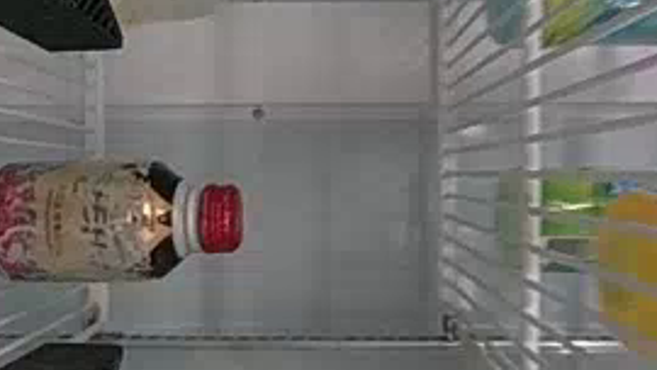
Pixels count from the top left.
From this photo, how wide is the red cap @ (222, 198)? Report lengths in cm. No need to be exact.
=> The true width of the red cap @ (222, 198) is 2 centimetres.
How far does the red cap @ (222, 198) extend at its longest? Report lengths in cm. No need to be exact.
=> The longest measurement of the red cap @ (222, 198) is around 3 centimetres.
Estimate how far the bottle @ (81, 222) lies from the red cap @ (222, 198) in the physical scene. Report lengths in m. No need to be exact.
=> The segment joining the red cap @ (222, 198) and the bottle @ (81, 222) has a length of 0.07 metres.
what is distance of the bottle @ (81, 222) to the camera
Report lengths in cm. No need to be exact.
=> The bottle @ (81, 222) is at a depth of 26 centimetres.
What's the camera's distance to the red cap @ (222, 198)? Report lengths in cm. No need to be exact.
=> Measured from the camera, the red cap @ (222, 198) is 28 centimetres away.
